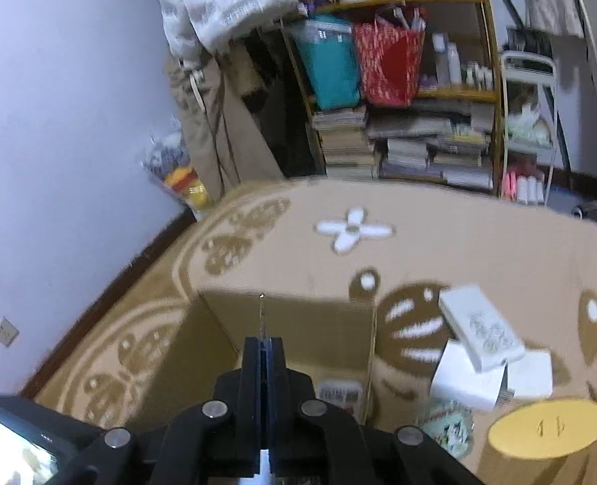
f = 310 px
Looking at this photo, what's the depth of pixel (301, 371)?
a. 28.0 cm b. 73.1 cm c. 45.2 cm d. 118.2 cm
a
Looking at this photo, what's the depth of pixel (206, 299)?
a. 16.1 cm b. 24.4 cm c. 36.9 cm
b
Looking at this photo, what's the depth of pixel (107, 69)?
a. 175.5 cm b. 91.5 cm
b
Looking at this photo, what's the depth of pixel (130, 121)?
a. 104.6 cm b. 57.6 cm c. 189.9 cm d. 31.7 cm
a
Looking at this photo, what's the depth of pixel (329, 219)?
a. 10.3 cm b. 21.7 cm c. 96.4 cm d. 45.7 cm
d
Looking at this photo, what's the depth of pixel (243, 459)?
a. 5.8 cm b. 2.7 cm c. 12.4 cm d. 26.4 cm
a
